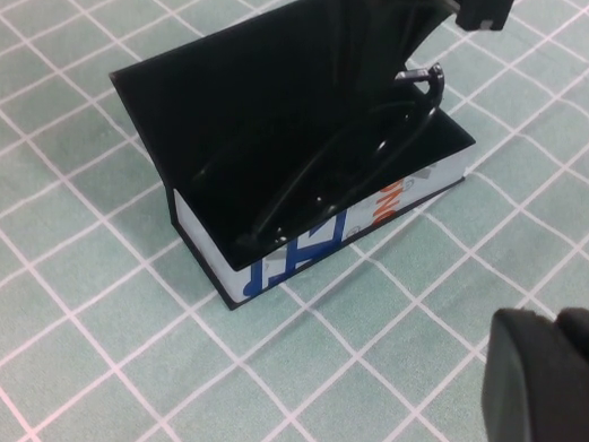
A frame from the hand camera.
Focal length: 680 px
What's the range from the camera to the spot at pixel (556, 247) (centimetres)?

39.7 cm

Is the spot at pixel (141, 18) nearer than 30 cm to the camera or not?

No

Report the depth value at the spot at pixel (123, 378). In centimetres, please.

33.8 cm

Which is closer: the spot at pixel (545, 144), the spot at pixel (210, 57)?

The spot at pixel (210, 57)

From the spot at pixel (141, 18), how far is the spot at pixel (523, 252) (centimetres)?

30.7 cm

